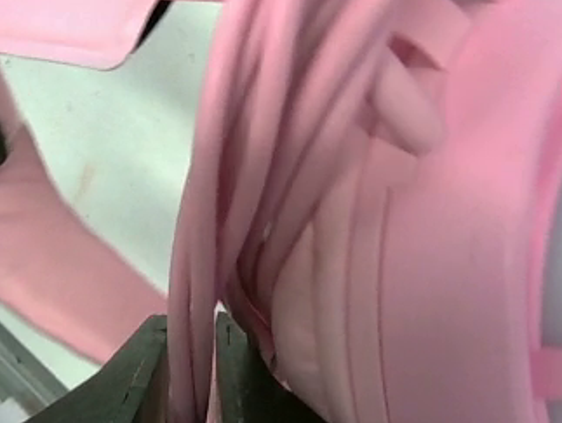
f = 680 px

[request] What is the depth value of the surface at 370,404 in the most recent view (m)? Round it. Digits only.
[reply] 0.10
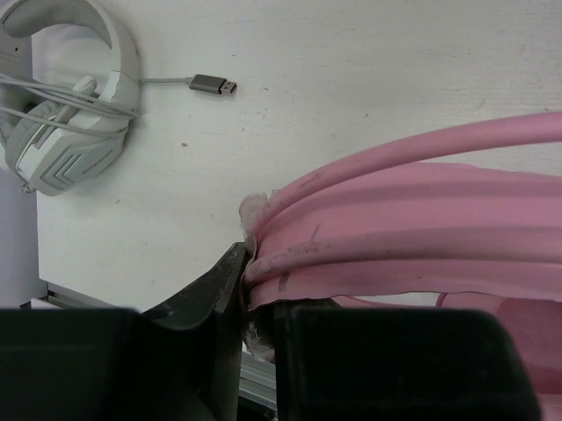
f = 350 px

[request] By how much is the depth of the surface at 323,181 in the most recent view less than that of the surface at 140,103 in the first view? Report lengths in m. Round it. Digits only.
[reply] 0.24
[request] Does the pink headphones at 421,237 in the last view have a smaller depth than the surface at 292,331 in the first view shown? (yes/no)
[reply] Yes
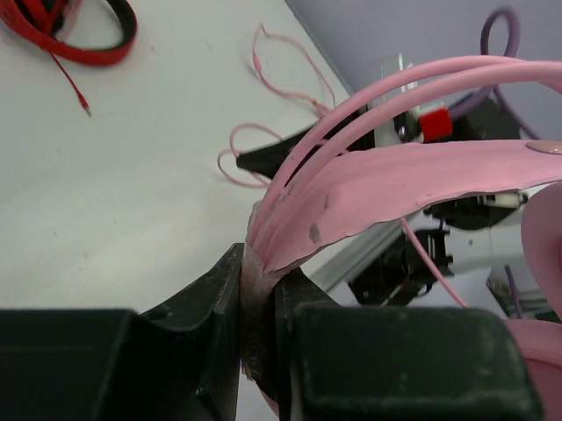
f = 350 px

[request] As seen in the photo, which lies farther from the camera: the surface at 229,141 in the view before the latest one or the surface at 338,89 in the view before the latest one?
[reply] surface at 229,141 in the view before the latest one
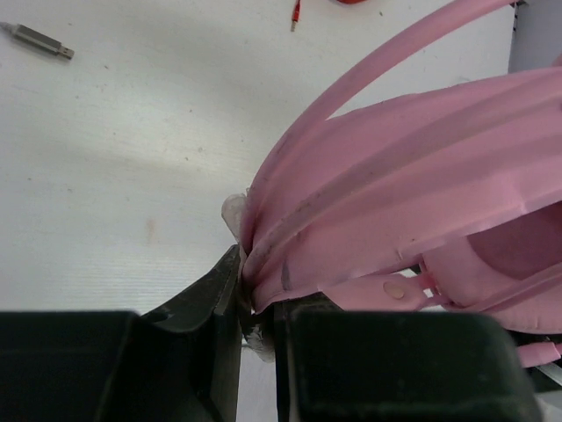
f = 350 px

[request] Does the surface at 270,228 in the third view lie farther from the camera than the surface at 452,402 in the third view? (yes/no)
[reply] Yes
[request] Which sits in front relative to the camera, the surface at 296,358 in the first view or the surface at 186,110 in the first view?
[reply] surface at 296,358 in the first view
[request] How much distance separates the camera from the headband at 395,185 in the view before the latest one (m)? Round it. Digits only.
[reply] 0.10
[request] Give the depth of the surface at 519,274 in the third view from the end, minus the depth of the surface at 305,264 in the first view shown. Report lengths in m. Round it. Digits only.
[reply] -0.03
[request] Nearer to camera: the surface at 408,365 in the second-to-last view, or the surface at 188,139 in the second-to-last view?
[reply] surface at 408,365 in the second-to-last view
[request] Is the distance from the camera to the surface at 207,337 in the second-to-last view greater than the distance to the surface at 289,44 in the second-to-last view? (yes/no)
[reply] No
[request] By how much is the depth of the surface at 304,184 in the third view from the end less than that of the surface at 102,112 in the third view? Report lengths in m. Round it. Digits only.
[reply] 0.40
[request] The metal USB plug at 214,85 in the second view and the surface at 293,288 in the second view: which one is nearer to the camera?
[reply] surface at 293,288 in the second view
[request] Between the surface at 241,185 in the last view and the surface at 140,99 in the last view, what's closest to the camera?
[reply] surface at 140,99 in the last view
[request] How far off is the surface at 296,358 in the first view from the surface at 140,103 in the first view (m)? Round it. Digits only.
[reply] 0.26
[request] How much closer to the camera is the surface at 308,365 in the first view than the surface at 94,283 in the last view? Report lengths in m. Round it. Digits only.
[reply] 0.26
